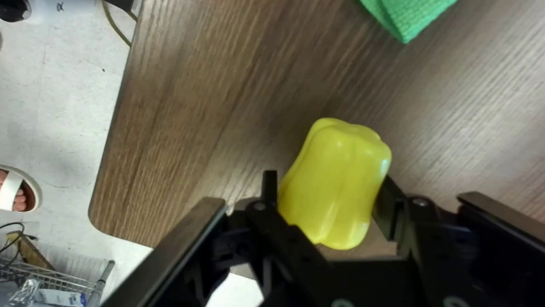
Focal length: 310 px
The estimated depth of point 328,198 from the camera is 14.6 cm.
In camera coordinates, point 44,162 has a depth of 106.7 cm.
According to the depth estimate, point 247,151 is 19.7 cm from the camera.
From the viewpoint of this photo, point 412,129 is 18.8 cm away.
